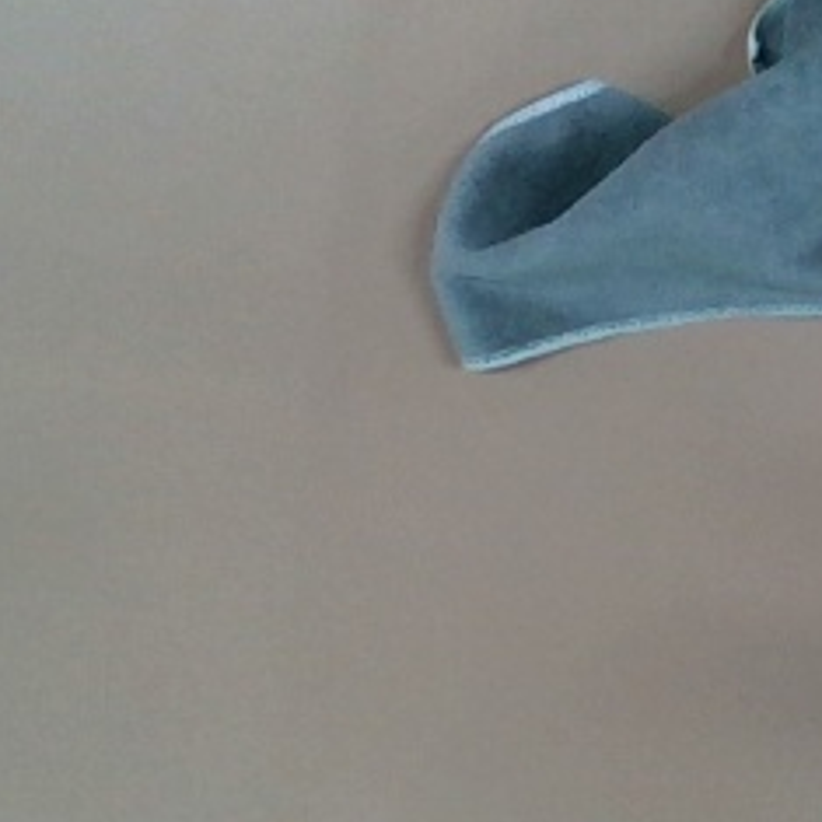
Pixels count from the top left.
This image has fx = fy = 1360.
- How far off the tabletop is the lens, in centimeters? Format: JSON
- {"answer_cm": 57.7}
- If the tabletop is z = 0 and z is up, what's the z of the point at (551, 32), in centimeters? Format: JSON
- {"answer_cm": 0.0}
